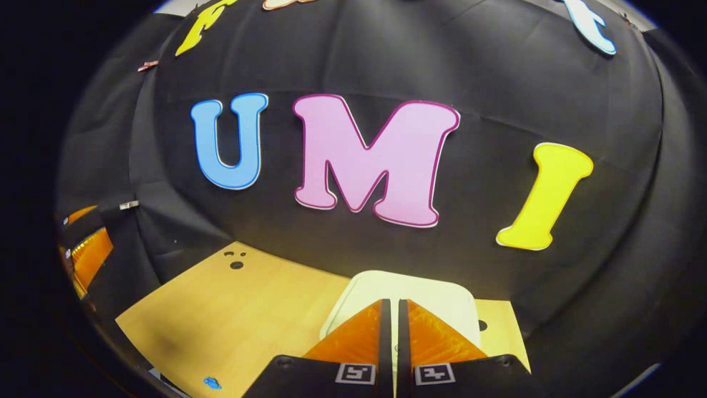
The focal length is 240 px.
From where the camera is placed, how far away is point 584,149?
0.28m

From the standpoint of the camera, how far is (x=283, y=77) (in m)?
0.45

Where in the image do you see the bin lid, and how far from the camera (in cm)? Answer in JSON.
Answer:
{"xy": [430, 290], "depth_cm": 33.0}

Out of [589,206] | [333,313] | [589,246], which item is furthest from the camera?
[589,246]

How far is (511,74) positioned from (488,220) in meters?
0.36

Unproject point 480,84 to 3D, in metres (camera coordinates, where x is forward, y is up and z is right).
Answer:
(0.330, 0.250, 0.224)

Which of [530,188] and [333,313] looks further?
[530,188]

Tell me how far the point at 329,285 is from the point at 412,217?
407 millimetres

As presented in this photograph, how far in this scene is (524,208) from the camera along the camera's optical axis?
0.39 m

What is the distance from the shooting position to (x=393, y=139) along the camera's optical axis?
430 millimetres

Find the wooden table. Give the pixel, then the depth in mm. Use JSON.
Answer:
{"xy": [244, 311], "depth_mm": 543}

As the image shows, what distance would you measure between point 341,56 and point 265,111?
0.23m

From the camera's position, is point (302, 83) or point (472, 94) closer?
point (472, 94)

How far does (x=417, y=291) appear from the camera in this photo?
1.083ft

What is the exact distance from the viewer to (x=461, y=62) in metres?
0.33

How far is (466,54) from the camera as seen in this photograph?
314 millimetres

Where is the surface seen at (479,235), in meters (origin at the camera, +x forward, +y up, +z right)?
(0.462, -0.096, 0.285)

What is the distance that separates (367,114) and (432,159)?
0.16 m

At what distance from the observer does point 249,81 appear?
466 mm
